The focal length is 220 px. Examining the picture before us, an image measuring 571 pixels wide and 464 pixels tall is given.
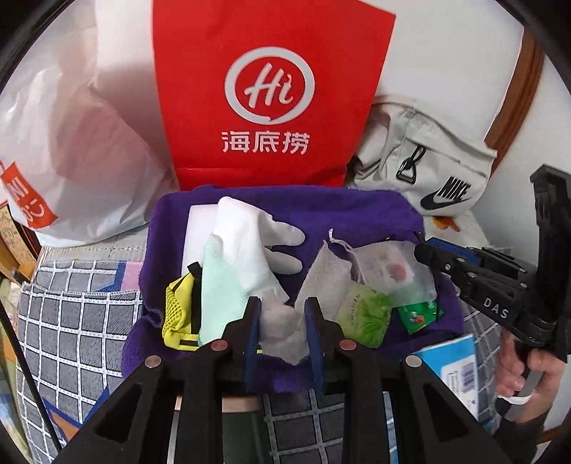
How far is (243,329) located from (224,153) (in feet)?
0.673

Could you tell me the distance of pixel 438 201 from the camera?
0.966 ft

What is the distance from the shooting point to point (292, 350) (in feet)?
0.382

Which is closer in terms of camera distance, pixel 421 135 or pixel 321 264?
pixel 321 264

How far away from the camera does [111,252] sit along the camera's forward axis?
21.4cm

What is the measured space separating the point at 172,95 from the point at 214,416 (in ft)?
0.799

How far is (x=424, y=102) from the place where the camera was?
0.951 ft

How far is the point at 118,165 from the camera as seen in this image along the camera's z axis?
0.171 m

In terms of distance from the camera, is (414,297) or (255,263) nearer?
(255,263)

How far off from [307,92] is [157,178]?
0.204 metres

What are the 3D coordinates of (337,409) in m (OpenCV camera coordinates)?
(0.052, 0.154, 0.163)

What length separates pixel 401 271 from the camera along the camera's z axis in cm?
23.7

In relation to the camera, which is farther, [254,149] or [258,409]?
[254,149]

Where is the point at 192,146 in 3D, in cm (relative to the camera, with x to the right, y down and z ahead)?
(-10.1, -11.5, 21.4)

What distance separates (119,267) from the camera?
0.207 meters

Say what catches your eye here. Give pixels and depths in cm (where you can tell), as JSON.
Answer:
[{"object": "white glove", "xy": [250, 243], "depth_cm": 15.8}, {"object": "yellow pouch", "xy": [178, 311], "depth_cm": 15.9}, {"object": "white cloth", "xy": [282, 332], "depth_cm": 11.6}, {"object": "checked blanket", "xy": [71, 314]}, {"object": "purple towel", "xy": [357, 211], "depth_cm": 29.1}, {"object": "big red bag", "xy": [268, 93], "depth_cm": 17.2}]

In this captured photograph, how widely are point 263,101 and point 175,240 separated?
17.4 centimetres

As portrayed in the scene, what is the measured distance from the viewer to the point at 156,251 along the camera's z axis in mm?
195
